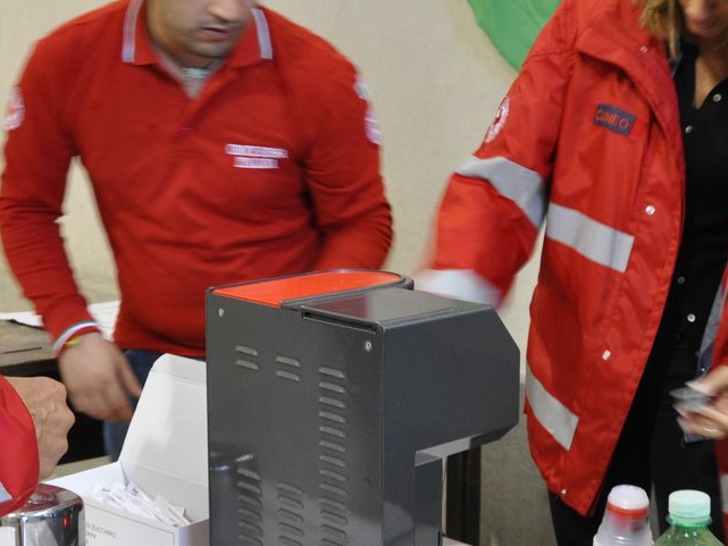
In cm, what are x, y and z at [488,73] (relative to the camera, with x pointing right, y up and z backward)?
(33, 53, -352)

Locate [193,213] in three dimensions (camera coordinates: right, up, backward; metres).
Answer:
(-0.29, 0.10, -2.28)

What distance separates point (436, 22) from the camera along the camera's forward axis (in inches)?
143

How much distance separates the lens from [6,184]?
239 cm

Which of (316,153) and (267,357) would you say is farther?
(316,153)

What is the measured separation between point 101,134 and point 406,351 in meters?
1.12

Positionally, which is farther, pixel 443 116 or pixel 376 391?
pixel 443 116

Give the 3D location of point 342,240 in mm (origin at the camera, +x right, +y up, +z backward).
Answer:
(-36, 58, -2318)

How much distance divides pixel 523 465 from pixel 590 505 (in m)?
1.35

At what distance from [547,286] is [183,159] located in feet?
2.16

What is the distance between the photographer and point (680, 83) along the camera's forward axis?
200cm

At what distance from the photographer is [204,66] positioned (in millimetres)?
2296

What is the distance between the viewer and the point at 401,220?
152 inches

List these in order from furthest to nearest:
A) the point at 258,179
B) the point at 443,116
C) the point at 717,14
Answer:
the point at 443,116, the point at 258,179, the point at 717,14

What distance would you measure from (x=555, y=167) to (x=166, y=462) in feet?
2.46

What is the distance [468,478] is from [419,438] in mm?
1362

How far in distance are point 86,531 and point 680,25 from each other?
1.12m

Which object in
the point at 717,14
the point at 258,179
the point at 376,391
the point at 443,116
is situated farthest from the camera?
the point at 443,116

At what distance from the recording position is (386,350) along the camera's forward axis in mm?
1349

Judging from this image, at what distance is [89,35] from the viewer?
231cm

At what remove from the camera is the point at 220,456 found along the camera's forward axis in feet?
5.24

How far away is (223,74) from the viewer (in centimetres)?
227

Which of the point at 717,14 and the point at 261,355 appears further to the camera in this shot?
the point at 717,14
